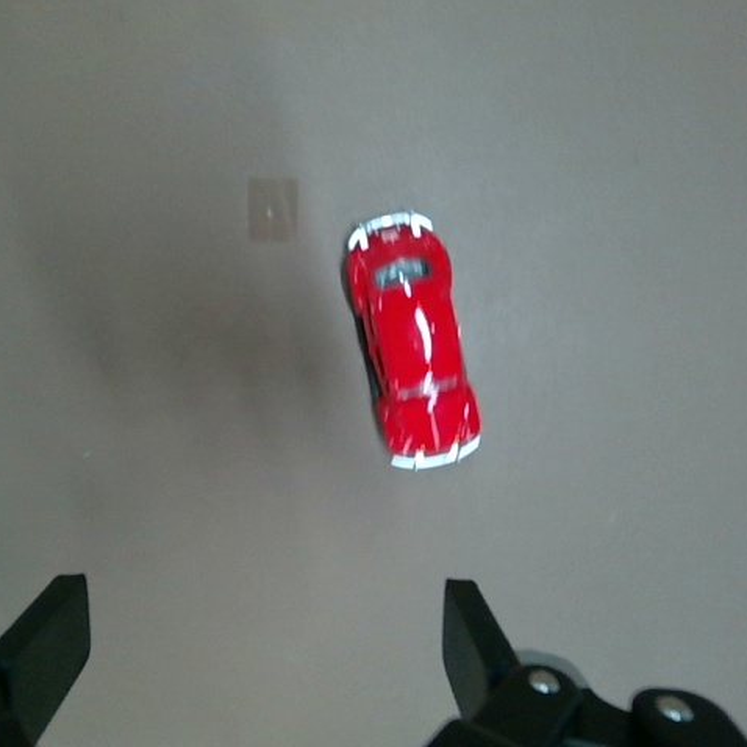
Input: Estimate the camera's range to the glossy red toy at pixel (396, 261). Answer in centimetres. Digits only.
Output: 26.2
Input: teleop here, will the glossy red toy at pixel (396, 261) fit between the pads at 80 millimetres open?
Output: Yep.
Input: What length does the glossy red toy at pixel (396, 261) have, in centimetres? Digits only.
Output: 11.8
